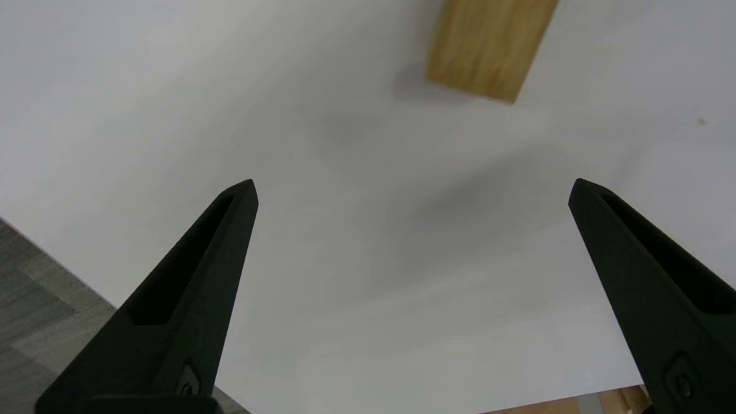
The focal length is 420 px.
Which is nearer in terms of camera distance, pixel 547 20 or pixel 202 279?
pixel 202 279

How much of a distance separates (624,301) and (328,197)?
0.433 feet

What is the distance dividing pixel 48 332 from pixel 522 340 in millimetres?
2009

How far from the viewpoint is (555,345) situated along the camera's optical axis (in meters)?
0.235

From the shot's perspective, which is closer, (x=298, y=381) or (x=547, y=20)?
(x=547, y=20)

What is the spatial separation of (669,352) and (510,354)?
7.02 inches

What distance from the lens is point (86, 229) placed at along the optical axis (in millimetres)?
235

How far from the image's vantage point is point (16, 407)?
6.847 feet

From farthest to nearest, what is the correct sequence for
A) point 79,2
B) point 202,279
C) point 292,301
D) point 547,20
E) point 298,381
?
point 298,381 → point 292,301 → point 79,2 → point 547,20 → point 202,279

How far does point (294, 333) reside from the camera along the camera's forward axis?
0.263m

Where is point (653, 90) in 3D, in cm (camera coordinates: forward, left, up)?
(14.8, -10.5, 4.3)

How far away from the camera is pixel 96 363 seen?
69 mm

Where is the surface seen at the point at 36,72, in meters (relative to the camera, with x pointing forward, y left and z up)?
(0.183, 0.140, 0.057)

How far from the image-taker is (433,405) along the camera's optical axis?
0.290m

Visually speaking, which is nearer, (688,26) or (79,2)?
(688,26)

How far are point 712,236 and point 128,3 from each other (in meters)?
0.261

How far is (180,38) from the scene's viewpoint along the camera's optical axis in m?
0.165

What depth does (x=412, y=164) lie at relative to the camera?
181 millimetres

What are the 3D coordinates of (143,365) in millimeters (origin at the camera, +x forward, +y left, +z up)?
(68, 36, -26)

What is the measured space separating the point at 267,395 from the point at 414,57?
0.872ft

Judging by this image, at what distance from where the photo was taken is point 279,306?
0.250 metres

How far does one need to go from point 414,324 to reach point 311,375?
9.3 centimetres

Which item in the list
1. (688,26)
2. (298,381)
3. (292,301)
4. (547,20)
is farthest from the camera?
(298,381)
